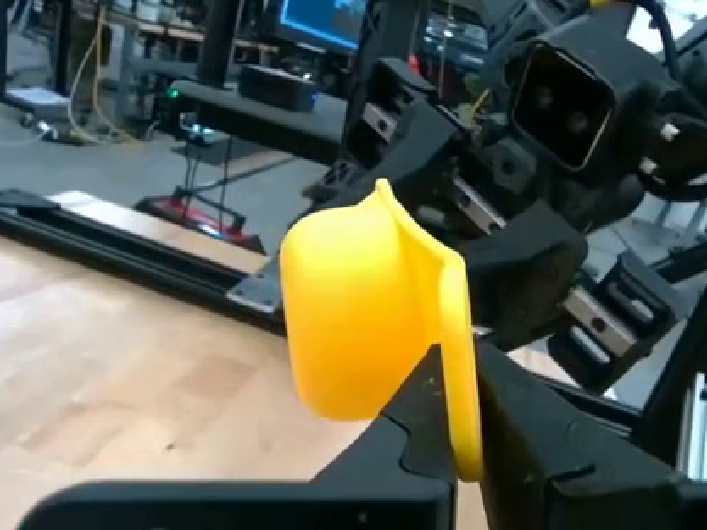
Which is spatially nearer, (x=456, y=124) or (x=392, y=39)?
(x=456, y=124)

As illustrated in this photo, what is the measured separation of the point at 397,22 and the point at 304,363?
0.429 meters

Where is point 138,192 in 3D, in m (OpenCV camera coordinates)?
(-1.240, -0.421, 3.322)

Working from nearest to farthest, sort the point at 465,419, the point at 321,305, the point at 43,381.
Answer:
1. the point at 465,419
2. the point at 321,305
3. the point at 43,381

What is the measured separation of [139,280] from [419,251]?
0.512 meters

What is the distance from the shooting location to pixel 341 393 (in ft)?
0.431

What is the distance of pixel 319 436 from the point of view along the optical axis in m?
0.425

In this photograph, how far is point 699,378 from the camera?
45.8cm

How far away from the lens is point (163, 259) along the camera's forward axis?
1.989 ft

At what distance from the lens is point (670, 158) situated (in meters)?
0.247

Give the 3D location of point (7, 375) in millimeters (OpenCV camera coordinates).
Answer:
(-242, 78, 406)

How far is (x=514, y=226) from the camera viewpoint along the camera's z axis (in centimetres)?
20.9

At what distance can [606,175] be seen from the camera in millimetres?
236

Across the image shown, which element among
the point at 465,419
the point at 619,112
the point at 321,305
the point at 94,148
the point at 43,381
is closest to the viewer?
the point at 465,419

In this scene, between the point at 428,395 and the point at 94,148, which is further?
the point at 94,148

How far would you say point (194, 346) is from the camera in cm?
49.8

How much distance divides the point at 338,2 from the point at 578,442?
94.8 cm

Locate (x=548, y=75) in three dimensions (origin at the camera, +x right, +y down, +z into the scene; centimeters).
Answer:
(8.0, -7.8, 21.9)

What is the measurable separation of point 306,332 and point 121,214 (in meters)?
0.628

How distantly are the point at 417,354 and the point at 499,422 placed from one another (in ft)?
0.171

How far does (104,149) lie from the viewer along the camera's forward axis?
153.71 inches

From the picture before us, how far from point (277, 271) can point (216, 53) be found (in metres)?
0.531
